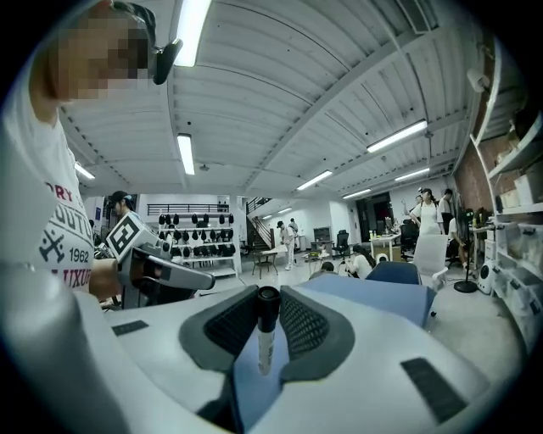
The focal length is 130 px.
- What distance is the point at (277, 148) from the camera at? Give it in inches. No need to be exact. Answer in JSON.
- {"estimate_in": 90}
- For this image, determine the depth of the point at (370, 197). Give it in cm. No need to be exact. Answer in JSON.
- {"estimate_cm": 441}
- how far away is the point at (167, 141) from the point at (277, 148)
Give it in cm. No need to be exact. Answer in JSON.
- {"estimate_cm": 205}
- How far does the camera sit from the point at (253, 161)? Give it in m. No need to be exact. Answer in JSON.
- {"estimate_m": 2.79}
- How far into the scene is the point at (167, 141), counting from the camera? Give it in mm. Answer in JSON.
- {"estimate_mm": 1677}
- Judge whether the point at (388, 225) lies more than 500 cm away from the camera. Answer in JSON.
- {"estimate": false}
